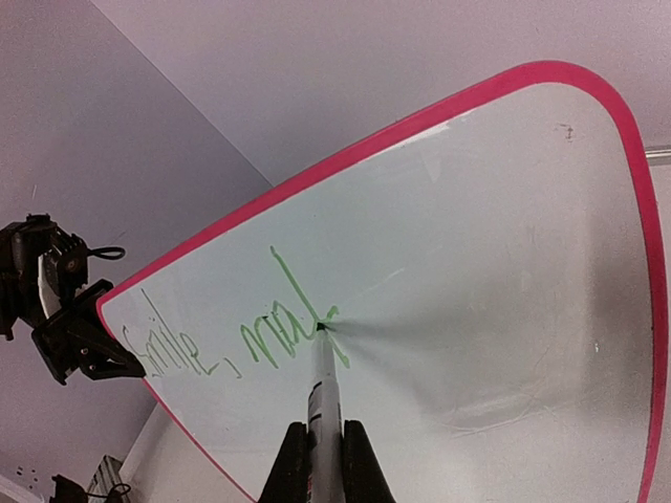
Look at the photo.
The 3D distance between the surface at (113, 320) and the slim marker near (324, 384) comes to 22.5 cm.
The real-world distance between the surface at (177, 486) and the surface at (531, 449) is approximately 54.5 cm.
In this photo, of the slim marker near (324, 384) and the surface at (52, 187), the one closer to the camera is the slim marker near (324, 384).
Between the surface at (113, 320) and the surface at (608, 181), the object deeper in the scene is the surface at (113, 320).
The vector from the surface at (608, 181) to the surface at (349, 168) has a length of 7.7 cm.
